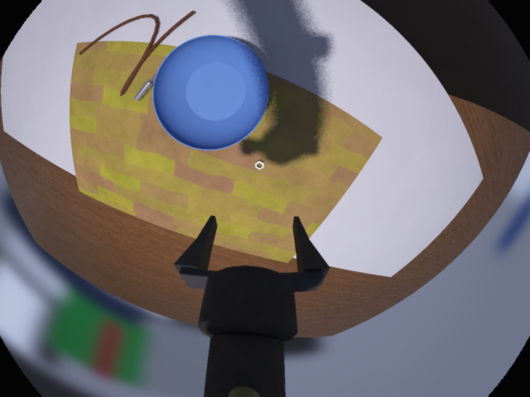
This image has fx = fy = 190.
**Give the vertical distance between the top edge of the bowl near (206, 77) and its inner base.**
Roughly 0.04 metres

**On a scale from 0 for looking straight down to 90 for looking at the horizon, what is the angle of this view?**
Roughly 36°

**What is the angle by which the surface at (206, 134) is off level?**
Roughly 49°

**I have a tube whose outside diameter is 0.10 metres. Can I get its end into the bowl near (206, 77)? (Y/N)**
Y

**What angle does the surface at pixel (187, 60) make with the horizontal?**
Roughly 47°

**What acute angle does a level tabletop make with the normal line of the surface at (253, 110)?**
Roughly 39°

